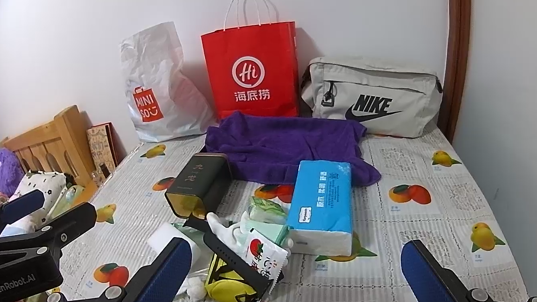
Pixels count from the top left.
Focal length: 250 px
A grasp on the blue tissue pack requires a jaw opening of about 3.3 inches.
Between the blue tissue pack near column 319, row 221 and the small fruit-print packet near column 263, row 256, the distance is 3.4 inches.
